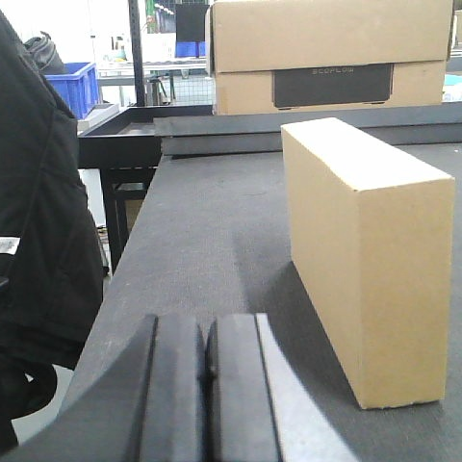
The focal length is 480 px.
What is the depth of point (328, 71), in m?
0.966
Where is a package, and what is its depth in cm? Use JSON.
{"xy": [372, 209], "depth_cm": 26.6}
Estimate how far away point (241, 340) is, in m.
0.093
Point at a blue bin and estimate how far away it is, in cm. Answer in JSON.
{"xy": [76, 87], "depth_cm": 161.6}
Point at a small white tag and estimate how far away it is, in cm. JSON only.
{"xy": [8, 244], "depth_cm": 84.0}
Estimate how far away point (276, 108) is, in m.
0.989
